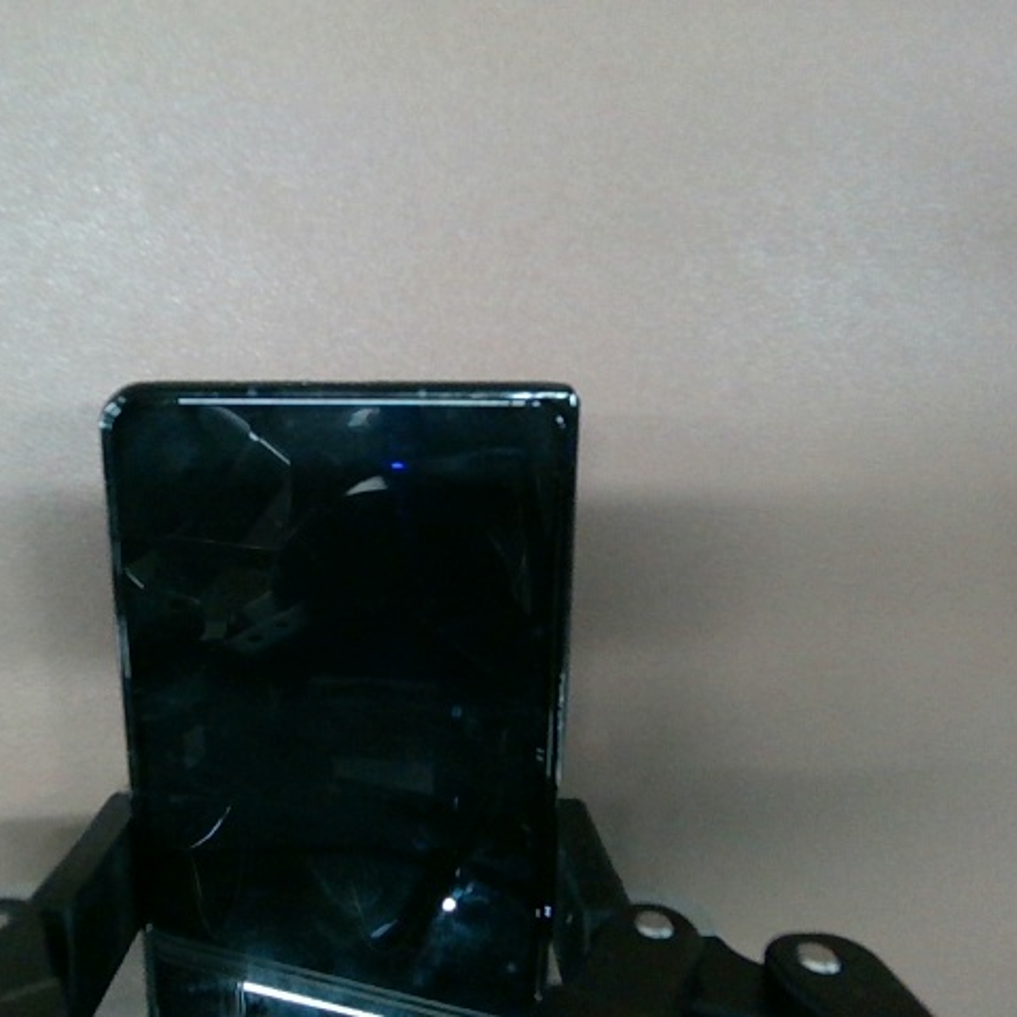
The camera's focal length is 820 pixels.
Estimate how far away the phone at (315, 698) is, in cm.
12.6
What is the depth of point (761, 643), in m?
0.17
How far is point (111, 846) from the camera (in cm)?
13.5
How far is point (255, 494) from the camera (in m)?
0.12
